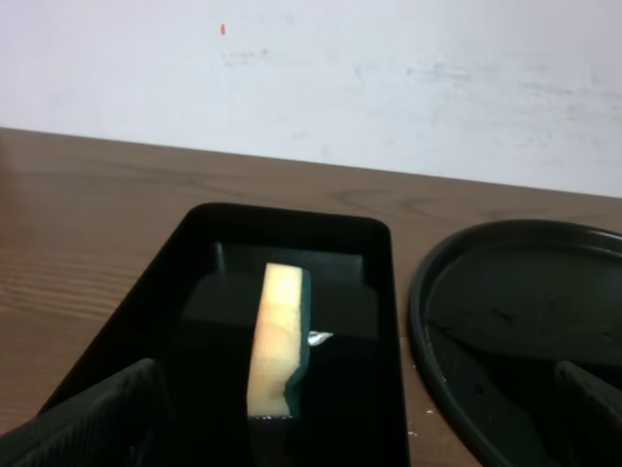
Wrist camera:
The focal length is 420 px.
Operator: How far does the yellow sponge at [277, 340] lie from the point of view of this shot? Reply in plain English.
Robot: Roughly 25.7 cm from the viewpoint.
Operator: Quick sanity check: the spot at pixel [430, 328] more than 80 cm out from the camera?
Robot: No
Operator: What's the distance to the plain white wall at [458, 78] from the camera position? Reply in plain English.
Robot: Roughly 52.0 cm.
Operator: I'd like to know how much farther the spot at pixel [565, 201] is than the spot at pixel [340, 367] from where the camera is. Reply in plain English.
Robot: The spot at pixel [565, 201] sits 25.0 cm further back.
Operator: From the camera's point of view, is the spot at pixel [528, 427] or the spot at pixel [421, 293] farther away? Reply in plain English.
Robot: The spot at pixel [421, 293] lies farther out.
